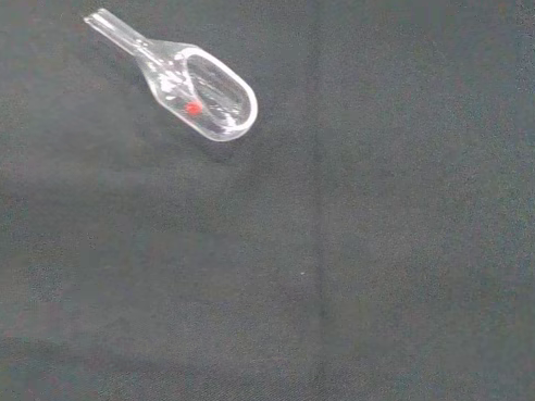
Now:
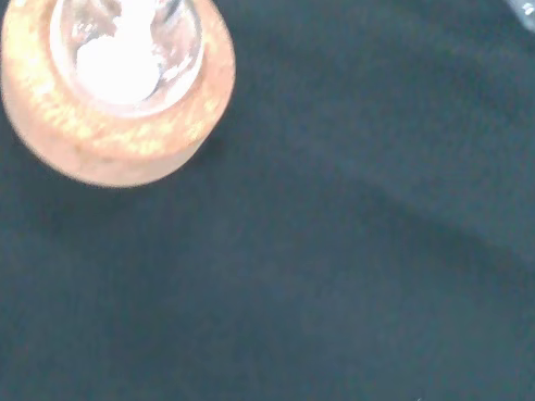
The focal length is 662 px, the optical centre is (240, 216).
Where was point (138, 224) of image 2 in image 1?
out of view
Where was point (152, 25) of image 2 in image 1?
out of view
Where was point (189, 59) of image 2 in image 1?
out of view
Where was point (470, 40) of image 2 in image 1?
[146, 170]
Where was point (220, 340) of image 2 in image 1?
out of view
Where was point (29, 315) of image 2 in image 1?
out of view
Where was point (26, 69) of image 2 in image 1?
out of view
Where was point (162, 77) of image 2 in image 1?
out of view
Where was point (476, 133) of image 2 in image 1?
[162, 259]
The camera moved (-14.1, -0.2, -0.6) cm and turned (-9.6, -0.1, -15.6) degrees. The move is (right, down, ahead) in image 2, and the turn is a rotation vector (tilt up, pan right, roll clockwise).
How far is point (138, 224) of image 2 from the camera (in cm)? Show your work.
Same point in image 1: out of view, so can't triangulate
Depth ≈ 23.9 cm
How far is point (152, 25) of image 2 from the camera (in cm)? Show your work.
Same point in image 1: out of view, so can't triangulate
Depth ≈ 20.4 cm
